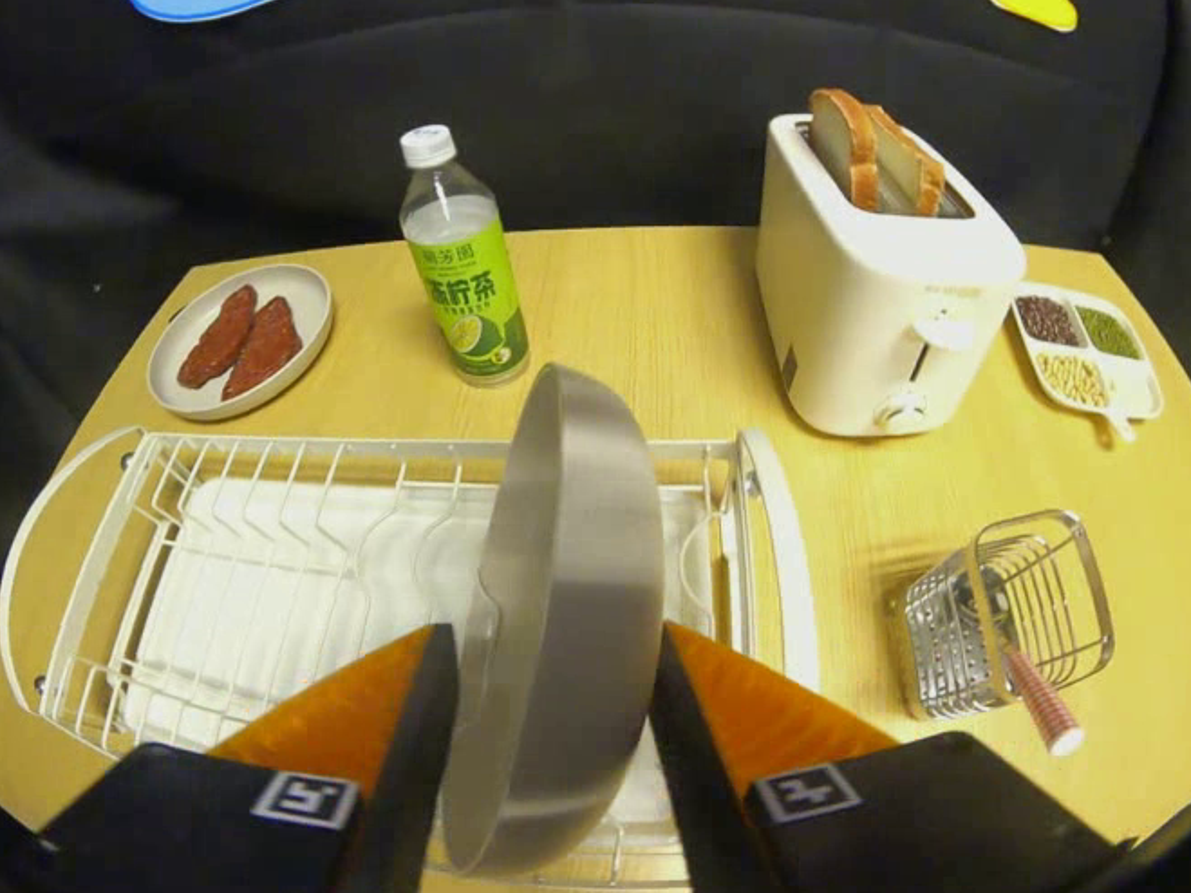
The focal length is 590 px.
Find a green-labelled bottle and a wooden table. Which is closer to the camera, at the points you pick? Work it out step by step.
Green-labelled bottle: at (463, 257), depth ≈ 33.1 cm
Wooden table: at (684, 308), depth ≈ 47.0 cm
Depths: 33.1 < 47.0
Closer: green-labelled bottle
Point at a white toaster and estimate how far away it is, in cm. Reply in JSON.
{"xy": [882, 281], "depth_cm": 25.5}
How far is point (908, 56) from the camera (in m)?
0.41
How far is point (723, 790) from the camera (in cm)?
7.1
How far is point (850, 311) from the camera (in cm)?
28.1
